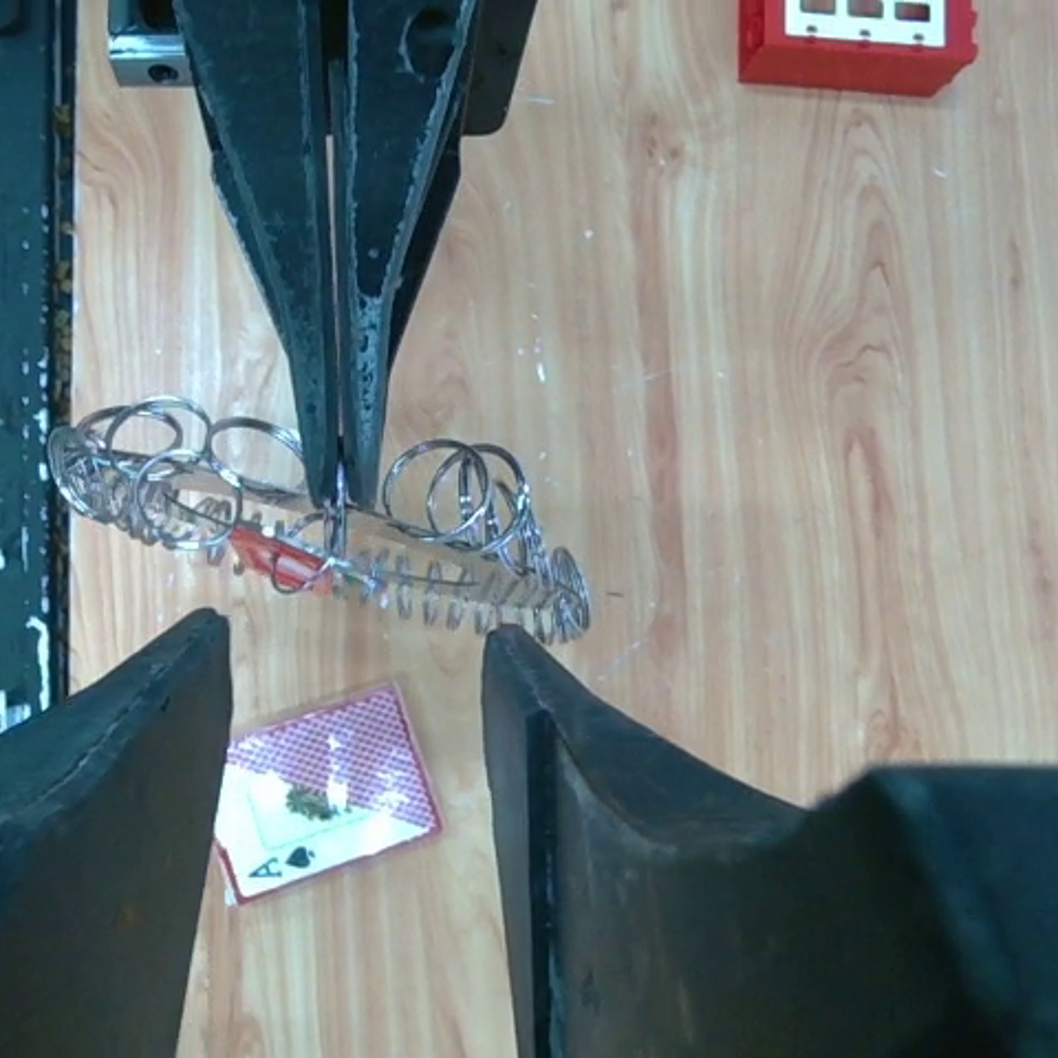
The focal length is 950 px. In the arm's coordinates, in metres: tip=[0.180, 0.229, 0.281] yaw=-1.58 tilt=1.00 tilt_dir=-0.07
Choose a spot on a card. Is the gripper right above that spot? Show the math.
Card: at (327, 794)
Where the gripper would land: (330, 636)
Gap right in the picture: about -0.001 m
Gap up in the picture: about -0.065 m
Picture right, in the arm's axes = (cos(yaw), sin(yaw)) = (cos(-1.58), sin(-1.58)) = (-0.009, -1.000)
Picture up, in the arm's axes = (-sin(yaw), cos(yaw)) = (1.000, -0.009)
Move = gap right * picture right + gap up * picture up = -0.001 * (-0.009, -1.000) + (-0.065) * (1.000, -0.009) = (-0.065, 0.002) m
Goal = tip + move = (0.180, 0.229) + (-0.065, 0.002) = (0.115, 0.231) m
Length of the move = sqrt((-0.065)^2 + 0.002^2) = 0.065 m
Lined up (within 0.02 m)? 0.065 >= 0.02, so no
